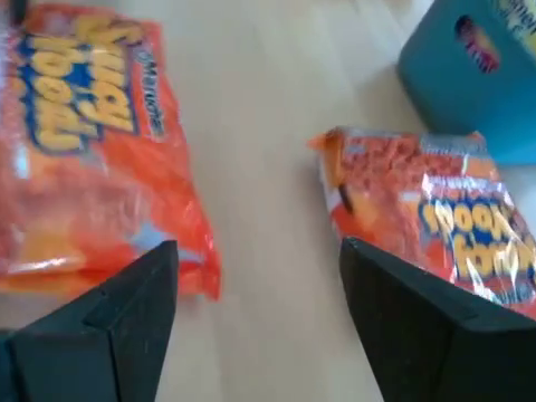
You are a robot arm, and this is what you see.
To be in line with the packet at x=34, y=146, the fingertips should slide 7.4 cm left.
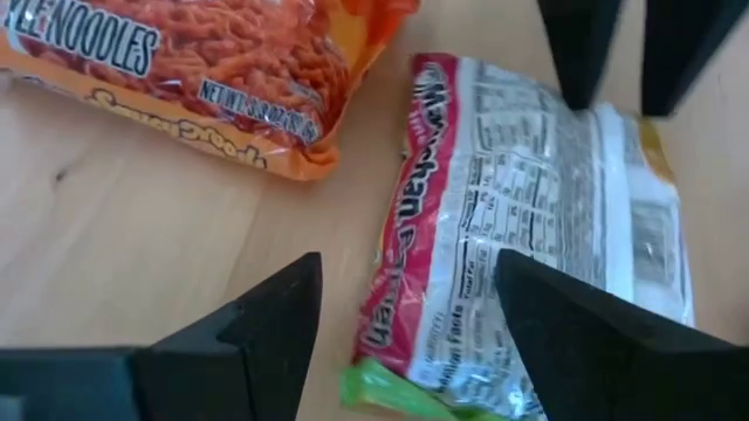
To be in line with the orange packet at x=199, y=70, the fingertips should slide 6.1 cm left.
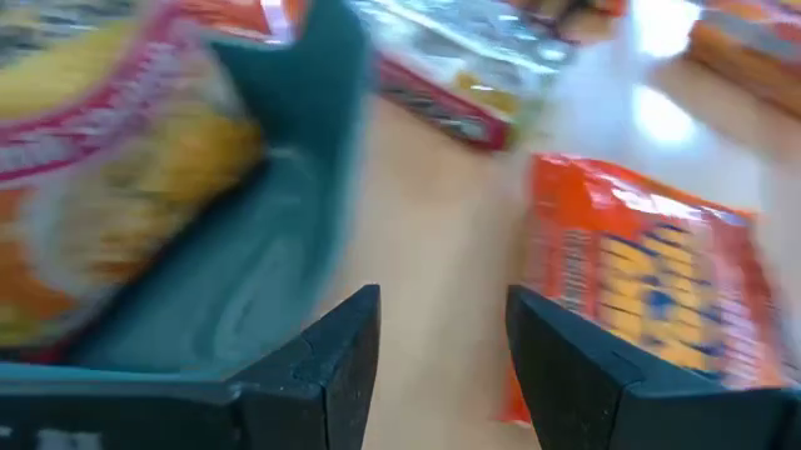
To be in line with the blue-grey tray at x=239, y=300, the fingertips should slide 8.0 cm left.
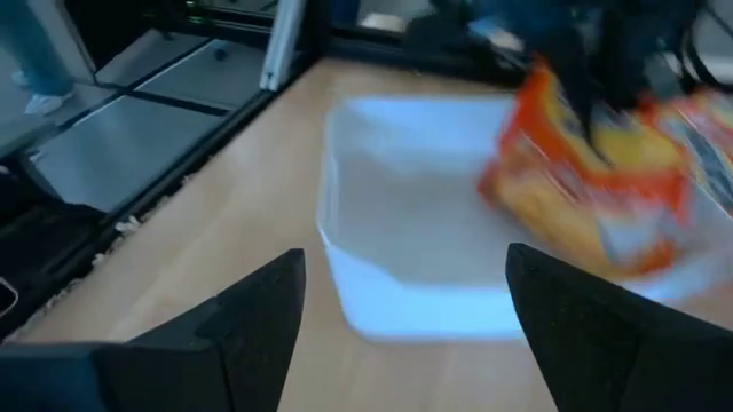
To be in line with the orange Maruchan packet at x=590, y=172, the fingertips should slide 12.1 cm right.
